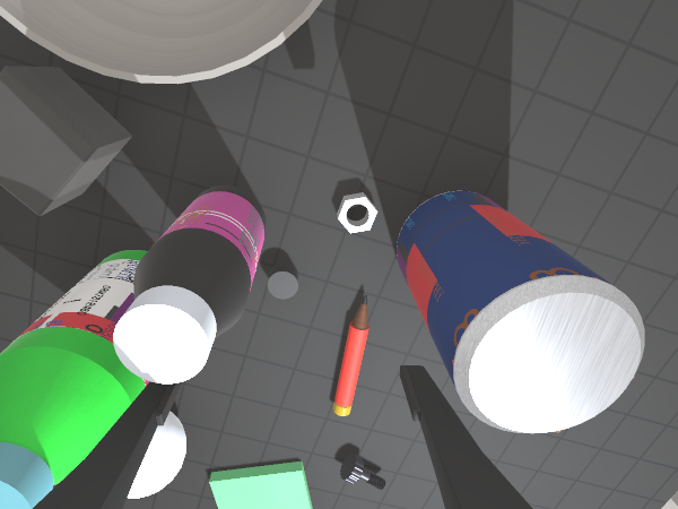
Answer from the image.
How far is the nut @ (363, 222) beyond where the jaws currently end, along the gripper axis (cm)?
Looks like 10.4 cm.
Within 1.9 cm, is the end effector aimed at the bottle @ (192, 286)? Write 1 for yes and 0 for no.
0
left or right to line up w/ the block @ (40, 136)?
I'd say left.
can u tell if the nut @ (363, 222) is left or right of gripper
Right for the nut @ (363, 222).
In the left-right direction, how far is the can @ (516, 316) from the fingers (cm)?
Maybe 7.4 cm to the right.
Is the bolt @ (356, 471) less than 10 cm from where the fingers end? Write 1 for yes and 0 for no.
0
